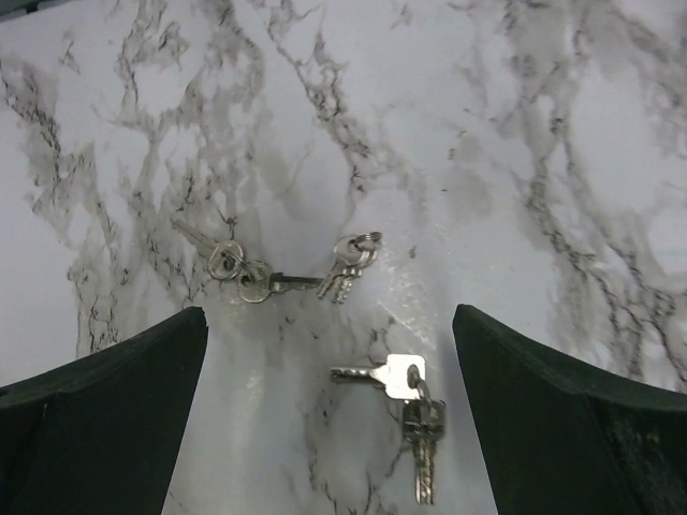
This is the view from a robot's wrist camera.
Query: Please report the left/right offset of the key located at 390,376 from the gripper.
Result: Right by 2.5 centimetres.
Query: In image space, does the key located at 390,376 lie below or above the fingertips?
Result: Below.
